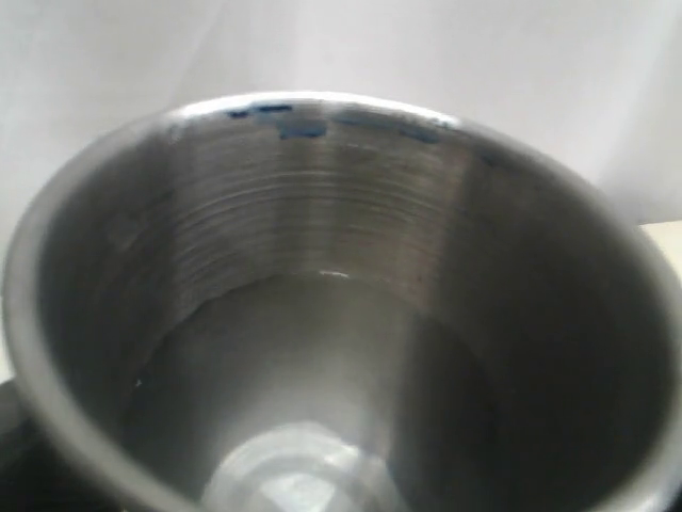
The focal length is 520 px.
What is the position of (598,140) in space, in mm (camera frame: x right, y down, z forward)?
(132, -47, 270)

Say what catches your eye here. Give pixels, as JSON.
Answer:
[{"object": "steel cup", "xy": [319, 319]}]

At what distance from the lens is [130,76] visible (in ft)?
0.551

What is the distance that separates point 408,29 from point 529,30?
5.5 cm

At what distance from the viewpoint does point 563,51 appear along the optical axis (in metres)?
0.224

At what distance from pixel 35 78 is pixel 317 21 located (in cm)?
8.9

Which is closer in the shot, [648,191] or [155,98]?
[155,98]

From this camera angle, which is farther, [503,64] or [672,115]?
[672,115]

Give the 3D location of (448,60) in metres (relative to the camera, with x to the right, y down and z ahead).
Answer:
(0.043, -0.067, 0.205)

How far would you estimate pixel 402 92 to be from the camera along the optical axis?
20.7 cm

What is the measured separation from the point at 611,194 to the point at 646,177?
0.023m

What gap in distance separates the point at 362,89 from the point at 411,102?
2.4 centimetres

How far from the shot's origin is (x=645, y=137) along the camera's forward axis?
0.282 m

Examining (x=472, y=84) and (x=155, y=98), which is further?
(x=472, y=84)

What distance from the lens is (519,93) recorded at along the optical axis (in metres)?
0.230

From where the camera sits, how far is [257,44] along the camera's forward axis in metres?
0.175

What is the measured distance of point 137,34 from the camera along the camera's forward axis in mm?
160

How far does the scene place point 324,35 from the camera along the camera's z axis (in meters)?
0.181
